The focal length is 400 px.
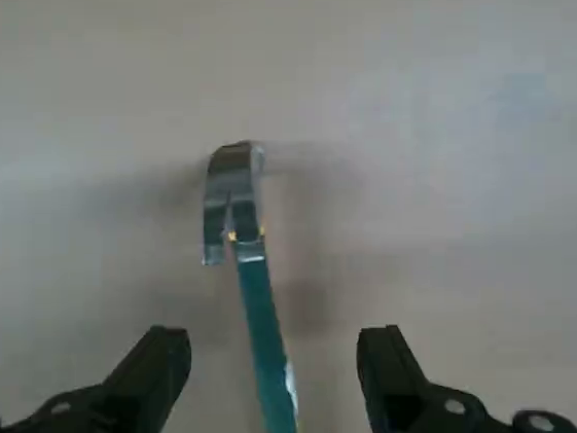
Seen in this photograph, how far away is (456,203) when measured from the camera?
0.252 metres

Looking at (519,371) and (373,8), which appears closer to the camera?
(373,8)

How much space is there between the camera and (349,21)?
0.785ft

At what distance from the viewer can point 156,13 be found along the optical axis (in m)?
0.242

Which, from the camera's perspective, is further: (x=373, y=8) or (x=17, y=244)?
(x=17, y=244)

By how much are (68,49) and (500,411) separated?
1.213 ft

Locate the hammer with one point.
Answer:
(245, 277)

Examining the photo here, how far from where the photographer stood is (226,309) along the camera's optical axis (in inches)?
10.42

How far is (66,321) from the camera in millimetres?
269

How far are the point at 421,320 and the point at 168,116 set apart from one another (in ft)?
0.690

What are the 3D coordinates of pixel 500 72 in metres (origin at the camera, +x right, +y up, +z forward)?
(0.133, 0.090, 0.241)

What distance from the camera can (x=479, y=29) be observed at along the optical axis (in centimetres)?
23.8

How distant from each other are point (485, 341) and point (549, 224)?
3.48 inches

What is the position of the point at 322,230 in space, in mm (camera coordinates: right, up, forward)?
(22, -9, 256)

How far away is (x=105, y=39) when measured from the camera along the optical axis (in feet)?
0.802

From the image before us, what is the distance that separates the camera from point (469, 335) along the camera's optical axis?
264 millimetres

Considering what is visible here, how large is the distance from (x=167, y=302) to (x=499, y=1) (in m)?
0.284
